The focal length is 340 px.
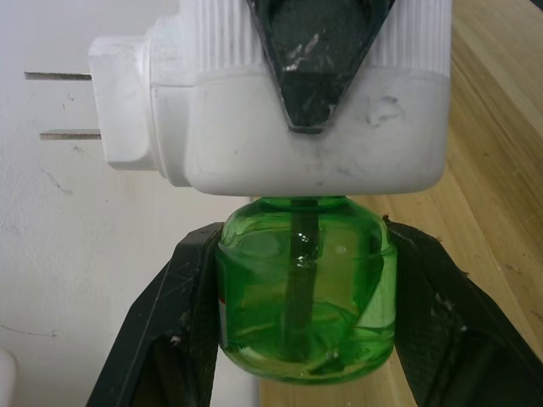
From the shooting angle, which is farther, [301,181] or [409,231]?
[409,231]

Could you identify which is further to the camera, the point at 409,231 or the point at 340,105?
the point at 409,231

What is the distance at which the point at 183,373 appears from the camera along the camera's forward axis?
6.1 centimetres

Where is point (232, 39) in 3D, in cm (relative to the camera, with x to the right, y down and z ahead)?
(-0.7, -2.7, 5.4)

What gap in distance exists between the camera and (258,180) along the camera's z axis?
5.9 centimetres

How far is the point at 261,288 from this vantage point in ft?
0.224

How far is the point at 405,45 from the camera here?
0.183 ft

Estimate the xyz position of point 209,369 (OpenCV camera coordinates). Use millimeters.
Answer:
(-14, 36, 72)

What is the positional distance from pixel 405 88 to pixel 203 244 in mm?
52

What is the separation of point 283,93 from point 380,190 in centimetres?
2.5

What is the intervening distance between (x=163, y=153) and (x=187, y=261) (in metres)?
0.024

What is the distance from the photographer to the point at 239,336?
0.072 meters

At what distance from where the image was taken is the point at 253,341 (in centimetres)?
7.1

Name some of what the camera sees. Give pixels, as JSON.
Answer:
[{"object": "green liquid bottle", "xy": [305, 288]}]

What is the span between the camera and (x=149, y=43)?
0.060m

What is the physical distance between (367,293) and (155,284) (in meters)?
0.044

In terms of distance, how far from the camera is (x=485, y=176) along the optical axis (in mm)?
285
